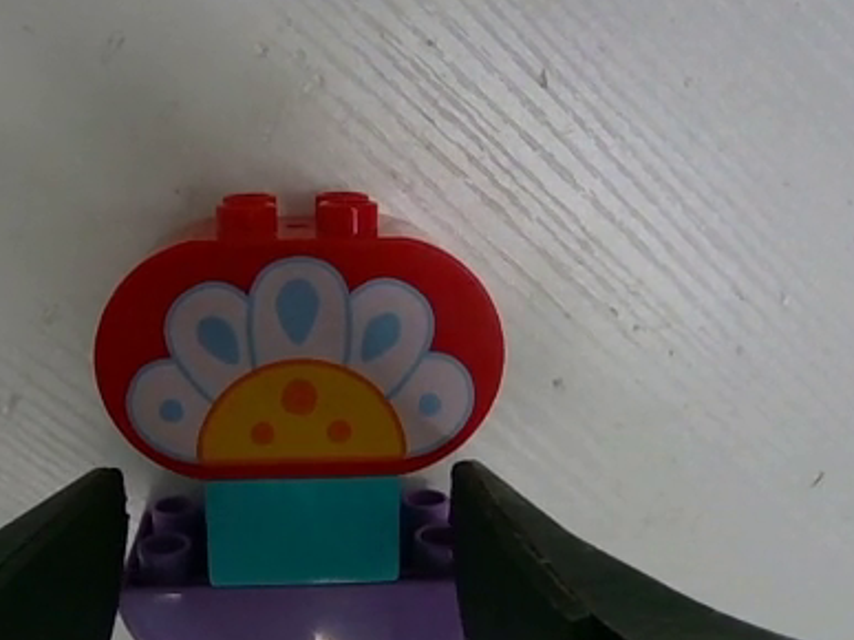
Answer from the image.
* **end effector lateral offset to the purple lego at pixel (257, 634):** 0.2 in left
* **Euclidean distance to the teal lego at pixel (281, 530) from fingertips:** 0.4 in
